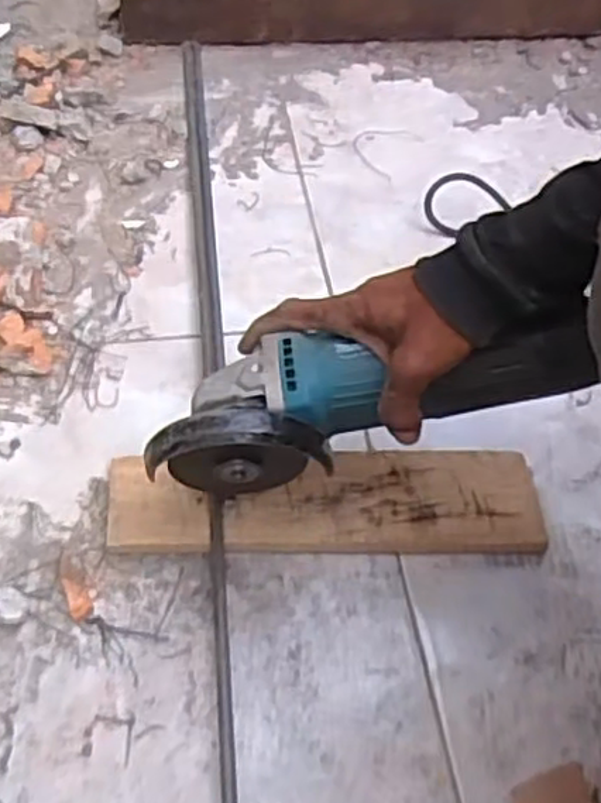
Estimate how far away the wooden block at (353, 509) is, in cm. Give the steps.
Opposite edges: (107, 501), (541, 503)
Actual size ≈ 29.8 cm
Size in pixels = √((541 - 107)² + (503 - 501)²) = 434 px
Focal length ≈ 860 px
Depth = focal length · actual size / size in pixels = 860 · 29.8 / 434 = 59.1 cm
